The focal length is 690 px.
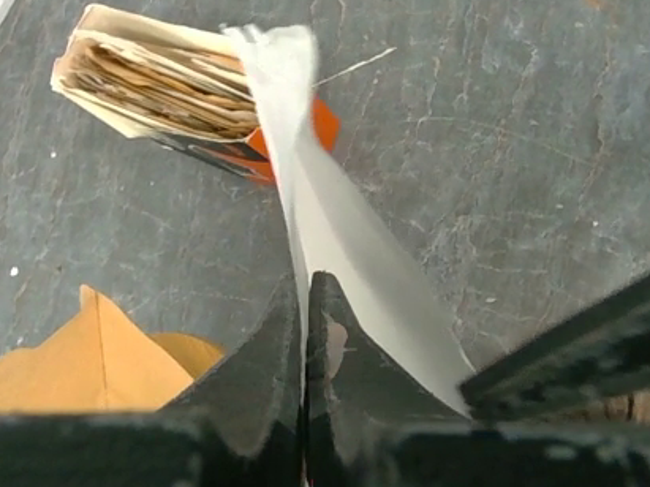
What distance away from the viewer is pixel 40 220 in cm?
54.2

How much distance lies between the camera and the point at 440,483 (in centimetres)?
3.2

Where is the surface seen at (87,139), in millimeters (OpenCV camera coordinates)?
(-190, -83, 540)

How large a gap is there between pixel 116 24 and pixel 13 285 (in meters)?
0.25

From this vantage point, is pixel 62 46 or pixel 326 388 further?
pixel 62 46

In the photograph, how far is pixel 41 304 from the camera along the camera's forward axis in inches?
20.86

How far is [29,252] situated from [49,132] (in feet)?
0.33

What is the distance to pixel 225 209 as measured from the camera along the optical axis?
1.633 ft

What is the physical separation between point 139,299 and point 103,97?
174 mm

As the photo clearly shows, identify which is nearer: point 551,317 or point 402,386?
point 402,386

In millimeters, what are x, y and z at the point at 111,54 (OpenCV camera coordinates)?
(-127, -112, 399)

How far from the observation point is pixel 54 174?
544mm

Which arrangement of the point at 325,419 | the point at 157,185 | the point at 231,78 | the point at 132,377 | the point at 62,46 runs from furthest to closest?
the point at 62,46, the point at 157,185, the point at 231,78, the point at 132,377, the point at 325,419

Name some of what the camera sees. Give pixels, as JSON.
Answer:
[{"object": "white paper coffee filter", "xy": [340, 218]}]

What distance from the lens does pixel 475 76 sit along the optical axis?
46.0 cm

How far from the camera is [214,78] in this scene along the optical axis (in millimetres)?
378

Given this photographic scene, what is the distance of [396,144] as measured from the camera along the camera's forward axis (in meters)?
0.47

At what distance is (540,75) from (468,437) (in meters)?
0.45
